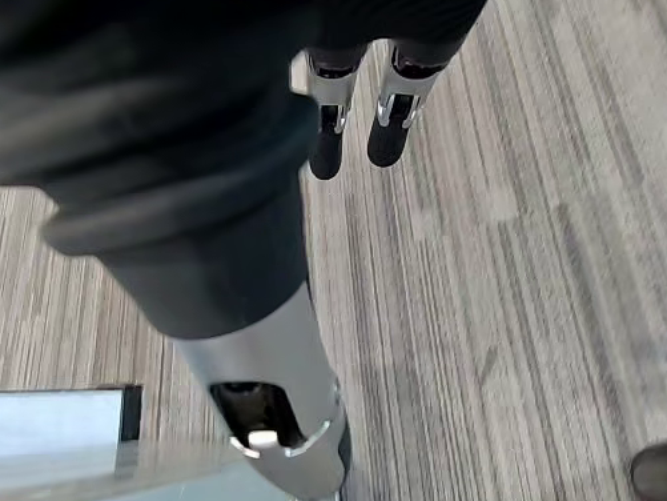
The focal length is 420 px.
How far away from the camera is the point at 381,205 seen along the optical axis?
2.236 ft

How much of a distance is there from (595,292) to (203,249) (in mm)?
567

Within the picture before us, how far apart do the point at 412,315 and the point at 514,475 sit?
22.3 cm

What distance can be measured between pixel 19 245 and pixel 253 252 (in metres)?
1.534

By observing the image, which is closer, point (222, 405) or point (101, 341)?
point (222, 405)

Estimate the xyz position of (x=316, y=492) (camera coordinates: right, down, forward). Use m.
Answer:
(-0.005, 0.062, 0.105)

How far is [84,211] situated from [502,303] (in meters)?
0.568

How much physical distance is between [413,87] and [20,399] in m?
0.930

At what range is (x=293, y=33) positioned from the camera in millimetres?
55

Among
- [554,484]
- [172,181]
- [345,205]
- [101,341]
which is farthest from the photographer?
[101,341]

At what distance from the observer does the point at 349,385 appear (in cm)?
62.6

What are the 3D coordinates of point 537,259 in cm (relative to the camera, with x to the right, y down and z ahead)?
(25.1, 1.2, 55.8)

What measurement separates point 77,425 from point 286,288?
36.18 inches

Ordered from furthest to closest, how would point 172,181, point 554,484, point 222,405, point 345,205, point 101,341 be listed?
1. point 101,341
2. point 345,205
3. point 554,484
4. point 222,405
5. point 172,181

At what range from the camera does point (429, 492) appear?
53.1cm

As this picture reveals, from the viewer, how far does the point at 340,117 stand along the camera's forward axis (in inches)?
6.40

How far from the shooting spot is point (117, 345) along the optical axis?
3.128 feet

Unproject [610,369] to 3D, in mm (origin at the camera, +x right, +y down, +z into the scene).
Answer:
(302, 132, 494)

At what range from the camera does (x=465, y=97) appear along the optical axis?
0.669 meters

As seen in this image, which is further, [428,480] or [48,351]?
[48,351]

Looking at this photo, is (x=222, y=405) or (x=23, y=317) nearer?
(x=222, y=405)

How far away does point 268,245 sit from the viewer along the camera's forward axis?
0.061 m

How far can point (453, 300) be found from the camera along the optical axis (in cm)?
58.6
